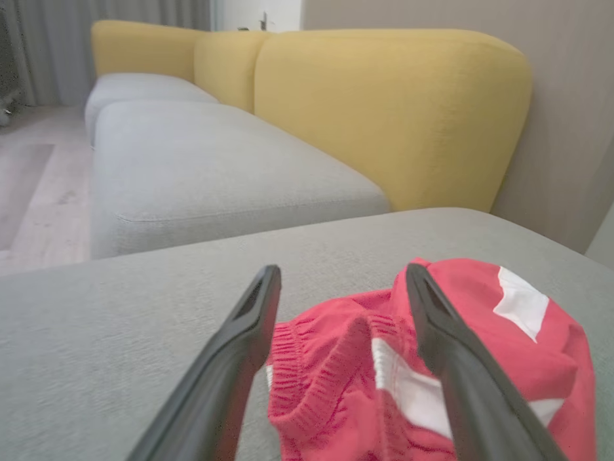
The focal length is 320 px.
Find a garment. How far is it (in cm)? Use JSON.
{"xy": [357, 409], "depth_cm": 14.8}
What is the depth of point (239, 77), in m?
1.522
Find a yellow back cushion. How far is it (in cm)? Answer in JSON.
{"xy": [407, 99], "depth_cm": 70.5}
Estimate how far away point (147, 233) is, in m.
0.464
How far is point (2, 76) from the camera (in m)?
1.870
